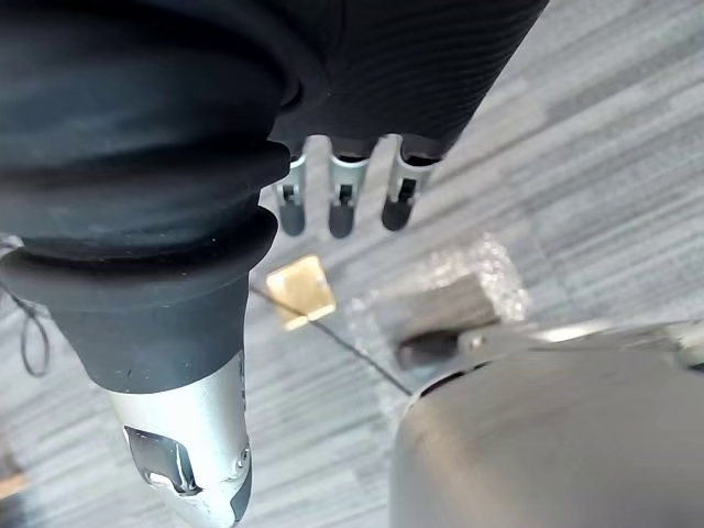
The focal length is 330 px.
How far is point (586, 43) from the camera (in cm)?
59.9
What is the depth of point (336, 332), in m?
0.665
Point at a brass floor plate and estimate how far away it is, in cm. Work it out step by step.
Position in the image: (297, 285)
Edges: (289, 265), (313, 319)
Span in pixels = sqrt((313 - 289)**2 + (319 - 265)**2) = 59 px
Actual span ~ 12.5 cm
Distance from the camera = focal length * actual span / span in pixels = 330 * 12.5 / 59 = 69.9 cm
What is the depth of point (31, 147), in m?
0.032
